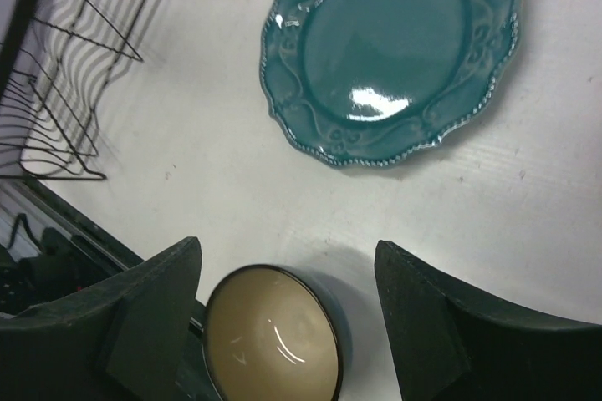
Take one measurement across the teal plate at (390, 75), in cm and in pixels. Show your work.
Real span: about 18.5 cm
Edges: (261, 83), (497, 83)
Apparent span = 497 - 261 = 236 px
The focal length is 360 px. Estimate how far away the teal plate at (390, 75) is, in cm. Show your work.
Depth = focal length * real span / apparent span = 360 * 18.5 / 236 = 28.2 cm
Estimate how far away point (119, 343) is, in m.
0.078
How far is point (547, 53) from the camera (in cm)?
23.3
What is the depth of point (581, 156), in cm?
22.2
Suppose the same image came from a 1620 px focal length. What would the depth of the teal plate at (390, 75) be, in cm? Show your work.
Depth = focal length * real span / apparent span = 1620 * 18.5 / 236 = 127.0 cm
